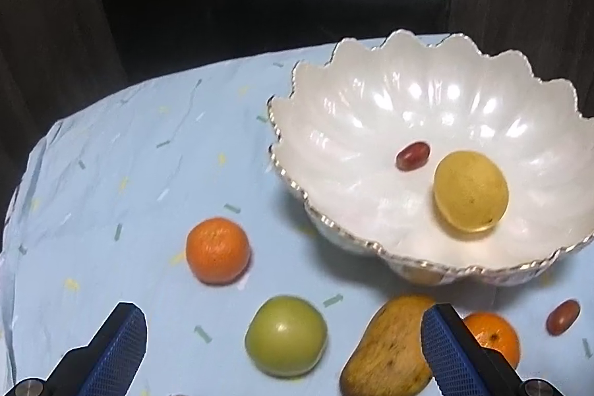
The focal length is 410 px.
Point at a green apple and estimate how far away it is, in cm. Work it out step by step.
Location: (286, 335)
Endpoints: (252, 320), (321, 354)
Size in pixels = sqrt((321 - 252)^2 + (354 - 320)^2) = 77 px
Real size ≈ 4.3 cm
Distance = focal length * real size / size in pixels = 410 * 4.3 / 77 = 22.9 cm
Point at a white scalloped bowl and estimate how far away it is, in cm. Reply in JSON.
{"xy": [348, 115], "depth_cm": 36.4}
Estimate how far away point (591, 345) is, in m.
0.208
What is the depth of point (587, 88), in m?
0.532
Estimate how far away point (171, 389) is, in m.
0.229
